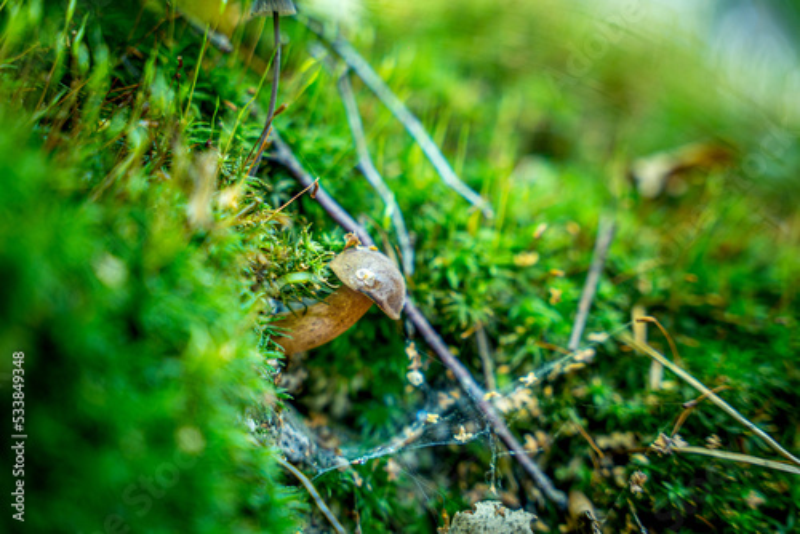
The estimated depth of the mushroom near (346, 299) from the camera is 5.5 inches.
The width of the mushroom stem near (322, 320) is 0.4 inches.
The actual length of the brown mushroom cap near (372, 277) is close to 0.8 inches.
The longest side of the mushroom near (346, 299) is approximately 1.4 inches.
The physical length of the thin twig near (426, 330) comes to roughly 5.5 inches.
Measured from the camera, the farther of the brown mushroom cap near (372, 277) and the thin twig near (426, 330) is the thin twig.
